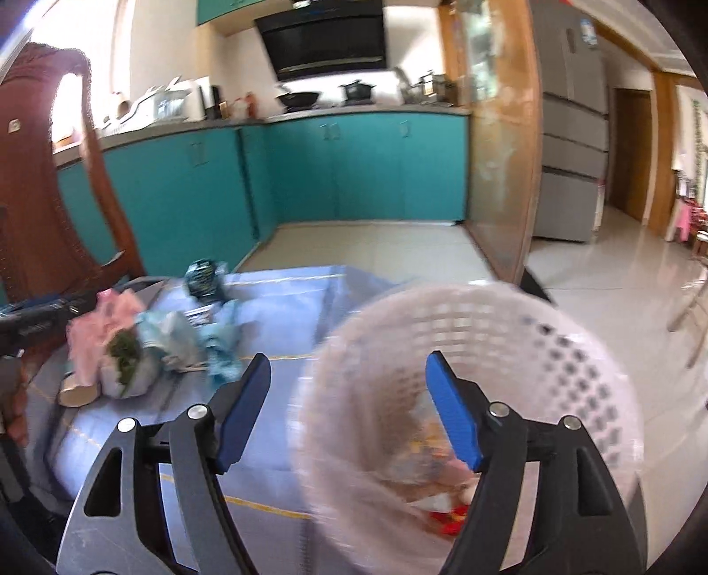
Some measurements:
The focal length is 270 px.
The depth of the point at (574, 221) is 4.6 ft.
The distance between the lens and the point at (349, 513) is 0.4 ft.
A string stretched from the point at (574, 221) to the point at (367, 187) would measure 5.0 ft.
